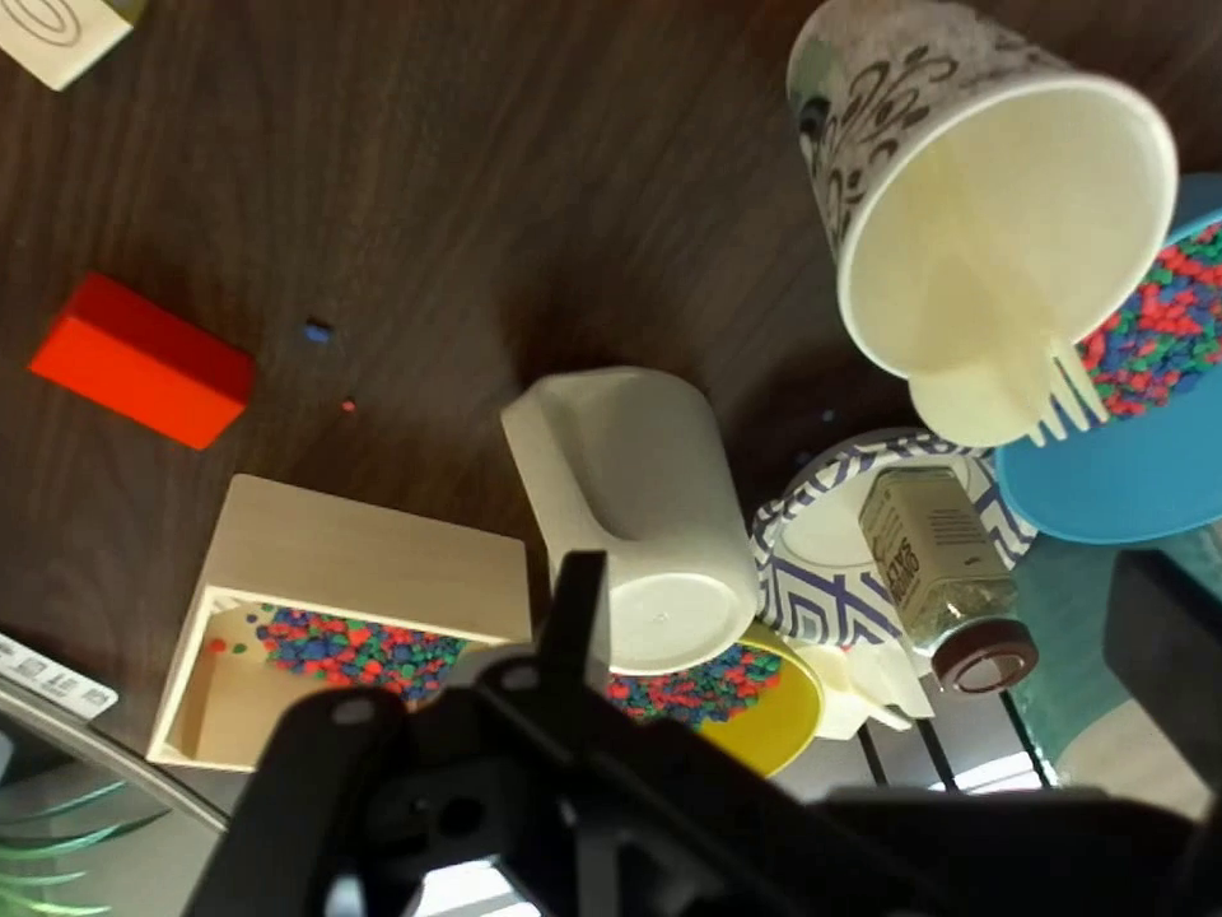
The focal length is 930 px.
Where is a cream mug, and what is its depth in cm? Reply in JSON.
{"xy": [646, 497], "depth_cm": 34.9}
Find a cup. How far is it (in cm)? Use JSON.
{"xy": [873, 121], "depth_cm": 24.2}
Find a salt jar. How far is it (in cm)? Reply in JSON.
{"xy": [938, 548], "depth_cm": 42.6}
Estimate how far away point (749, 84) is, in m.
0.324
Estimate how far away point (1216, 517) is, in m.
0.418
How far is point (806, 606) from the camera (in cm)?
50.0
